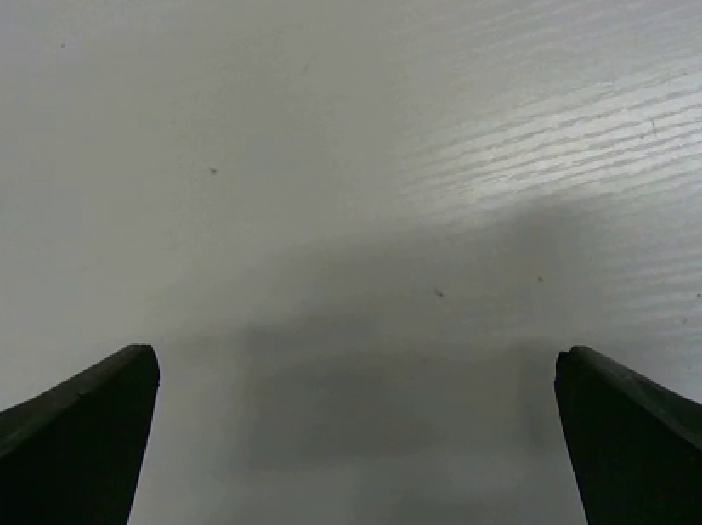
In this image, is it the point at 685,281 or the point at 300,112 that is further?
the point at 300,112

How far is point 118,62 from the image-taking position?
8.33 inches

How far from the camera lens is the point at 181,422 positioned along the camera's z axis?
21.4cm

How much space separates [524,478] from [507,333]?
1.62 inches

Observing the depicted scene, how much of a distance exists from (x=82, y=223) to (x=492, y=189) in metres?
0.13

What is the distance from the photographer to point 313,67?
19.5 cm

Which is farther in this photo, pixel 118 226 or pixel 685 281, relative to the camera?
pixel 118 226

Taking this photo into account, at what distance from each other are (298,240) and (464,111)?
0.199ft

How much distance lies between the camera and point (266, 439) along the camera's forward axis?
206 millimetres

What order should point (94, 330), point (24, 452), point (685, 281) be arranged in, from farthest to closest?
1. point (94, 330)
2. point (685, 281)
3. point (24, 452)

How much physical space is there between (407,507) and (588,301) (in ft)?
0.26

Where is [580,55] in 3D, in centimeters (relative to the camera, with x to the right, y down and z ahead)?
(6.1, -5.5, 17.5)

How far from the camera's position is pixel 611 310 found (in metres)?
0.18

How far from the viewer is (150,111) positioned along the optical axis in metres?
0.21

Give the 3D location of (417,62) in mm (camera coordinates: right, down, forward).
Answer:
(19, -56, 187)

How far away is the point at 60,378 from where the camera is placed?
22.5cm

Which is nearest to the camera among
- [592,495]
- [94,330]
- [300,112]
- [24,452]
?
[24,452]

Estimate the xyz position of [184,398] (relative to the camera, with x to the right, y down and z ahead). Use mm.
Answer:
(-53, 43, 213)

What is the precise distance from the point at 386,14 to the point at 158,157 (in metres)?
0.08

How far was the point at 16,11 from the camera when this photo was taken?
220 millimetres

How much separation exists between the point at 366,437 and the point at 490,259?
0.210 feet

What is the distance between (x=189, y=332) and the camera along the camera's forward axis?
0.691 ft

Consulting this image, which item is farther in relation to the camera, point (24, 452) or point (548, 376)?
point (548, 376)
